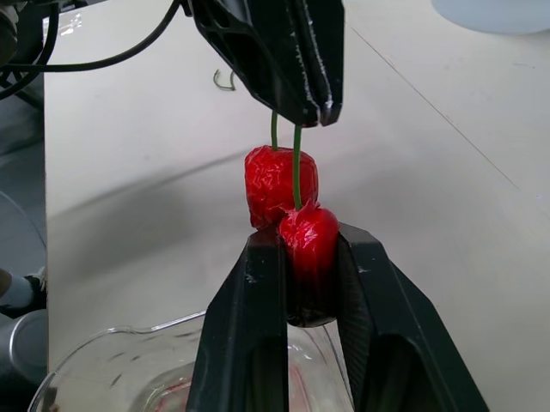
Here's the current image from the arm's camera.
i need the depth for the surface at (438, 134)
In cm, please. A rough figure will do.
Approximately 31 centimetres.

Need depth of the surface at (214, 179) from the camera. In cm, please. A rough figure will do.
Approximately 31 centimetres.

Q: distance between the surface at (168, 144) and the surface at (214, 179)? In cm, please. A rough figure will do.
Approximately 7 centimetres.

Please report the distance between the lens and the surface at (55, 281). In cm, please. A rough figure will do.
Approximately 28 centimetres.

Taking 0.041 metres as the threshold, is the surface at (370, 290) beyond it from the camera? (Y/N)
Y.

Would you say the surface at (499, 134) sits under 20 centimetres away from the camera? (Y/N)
N.

